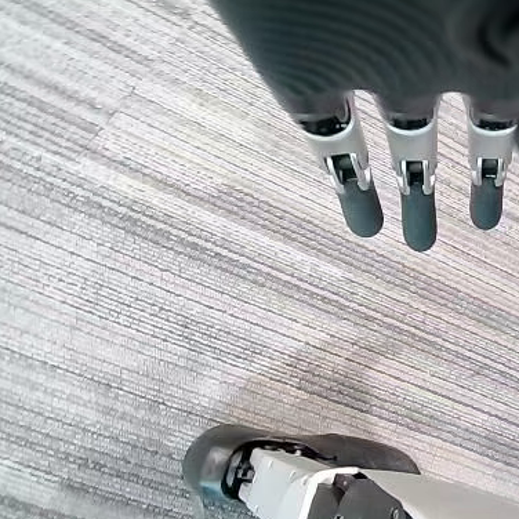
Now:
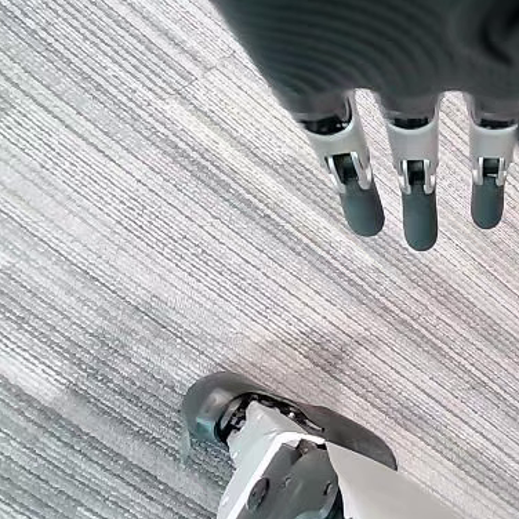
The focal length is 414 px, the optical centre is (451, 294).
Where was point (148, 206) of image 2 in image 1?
[89, 277]
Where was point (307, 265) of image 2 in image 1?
[274, 295]
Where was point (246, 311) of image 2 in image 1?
[223, 358]
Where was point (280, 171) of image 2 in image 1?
[219, 204]
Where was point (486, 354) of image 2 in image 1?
[482, 336]
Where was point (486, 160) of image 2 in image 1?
on the gripper
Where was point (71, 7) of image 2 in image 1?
out of view
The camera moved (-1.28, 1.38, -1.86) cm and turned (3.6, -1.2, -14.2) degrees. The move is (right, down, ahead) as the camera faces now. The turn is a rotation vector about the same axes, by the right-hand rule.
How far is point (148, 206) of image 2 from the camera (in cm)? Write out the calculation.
In image 1: (89, 277)
Lens distortion: small
Without the rotation = (89, 277) rotated by (-3.6, 1.2, 14.2) degrees = (118, 218)
Shift in x = 118 - 148 = -30 px
Pixels from centre = 118 - 451 = -333 px
Depth = (focal length · move right - pixels from centre · move ahead) / shift = (414 · (-1.28) - (-333) · (-1.86)) / (-30) = (-529.92 - 619.38) / (-30) = -1149.3 / (-30) = 38.3 cm
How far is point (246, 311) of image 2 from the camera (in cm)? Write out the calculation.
In image 1: (223, 358)
Lens distortion: small
Without the rotation = (223, 358) rotated by (-3.6, 1.2, 14.2) degrees = (221, 327)
Shift in x = 221 - 246 = -25 px
Pixels from centre = 221 - 451 = -230 px
Depth = (focal length · move right - pixels from centre · move ahead) / shift = (414 · (-1.28) - (-230) · (-1.86)) / (-25) = (-529.92 - 427.8) / (-25) = -957.72 / (-25) = 38.3 cm
